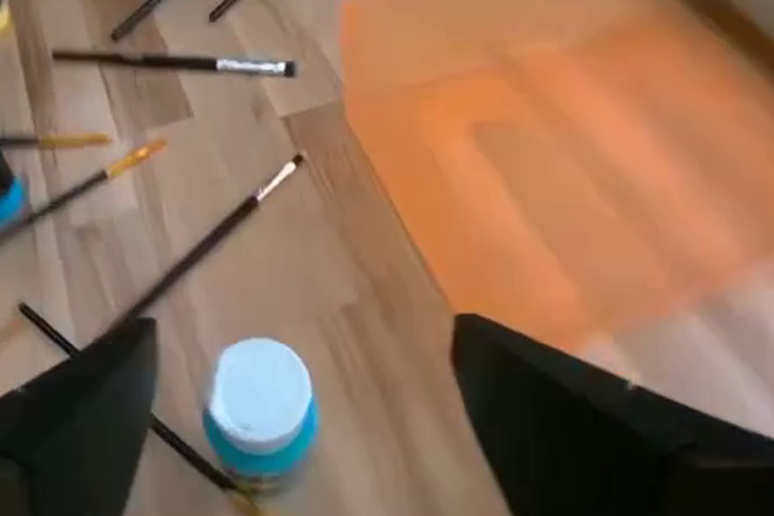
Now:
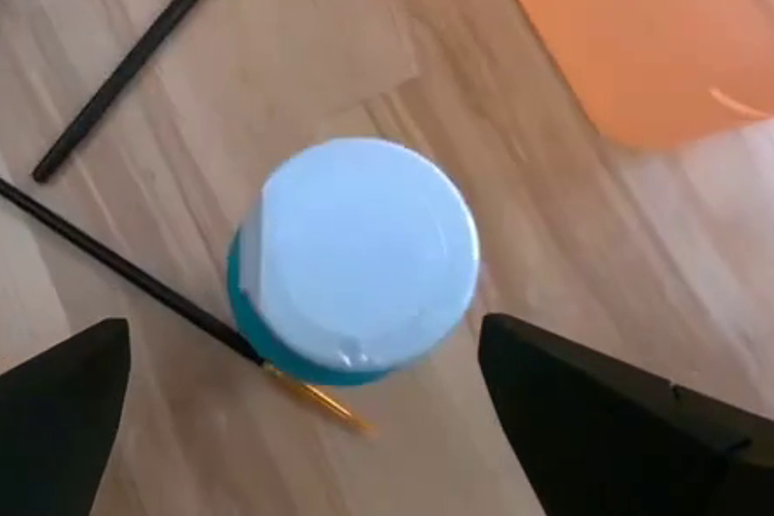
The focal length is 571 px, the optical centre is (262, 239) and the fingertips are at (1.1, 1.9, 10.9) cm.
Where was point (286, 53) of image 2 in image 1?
[270, 280]
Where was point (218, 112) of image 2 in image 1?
[220, 315]
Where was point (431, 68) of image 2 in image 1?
[366, 299]
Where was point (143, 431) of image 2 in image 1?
out of view
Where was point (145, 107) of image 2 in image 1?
[172, 307]
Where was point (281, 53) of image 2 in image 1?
[266, 280]
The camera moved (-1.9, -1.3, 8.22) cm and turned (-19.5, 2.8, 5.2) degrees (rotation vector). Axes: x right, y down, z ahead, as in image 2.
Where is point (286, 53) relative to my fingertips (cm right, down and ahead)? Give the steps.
In image 1: (270, 280)
Lens distortion: small
Without the rotation = (270, 280) rotated by (19.5, -2.8, -5.2) degrees = (236, 82)
Disparity in x = 236 - 286 = -50 px
Pixels from centre = 236 - 262 = -26 px
Depth = (focal length * move right - pixels from centre * move ahead) / disparity = (571 * (-1.9) - (-26) * 8.22) / (-50) = (-1084.9 - (-213.72)) / (-50) = -871.18 / (-50) = 17.4 cm
Right of the camera = (x - centre x) * depth / focal length = (286 - 262) * 17.4 / 571 = 0.7 cm
Down from the camera = (y - centre y) * depth / focal length = (53 - 239) * 17.4 / 571 = -5.7 cm
From the fingertips = (right, down, depth) - fingertips = (0.7, -5.7, 17.4) - (1.1, 1.9, 10.9) = (-0.4, -7.6, 6.5) cm
Would closing now pinch that exact spot? no
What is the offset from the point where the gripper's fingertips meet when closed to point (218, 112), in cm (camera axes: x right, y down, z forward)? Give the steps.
In image 1: (220, 315)
Lens distortion: small
Without the rotation = (220, 315) rotated by (19.5, -2.8, -5.2) degrees = (189, 124)
Disparity in x = 189 - 218 = -29 px
Pixels from centre = 189 - 262 = -73 px
Depth = (focal length * move right - pixels from centre * move ahead) / disparity = (571 * (-1.9) - (-73) * 8.22) / (-29) = (-1084.9 - (-600.06)) / (-29) = -484.84 / (-29) = 16.7 cm
Right of the camera = (x - centre x) * depth / focal length = (218 - 262) * 16.7 / 571 = -1.3 cm
Down from the camera = (y - centre y) * depth / focal length = (112 - 239) * 16.7 / 571 = -3.7 cm
From the fingertips = (right, down, depth) - fingertips = (-1.3, -3.7, 16.7) - (1.1, 1.9, 10.9) = (-2.4, -5.6, 5.8) cm
Would closing now pinch that exact spot? no
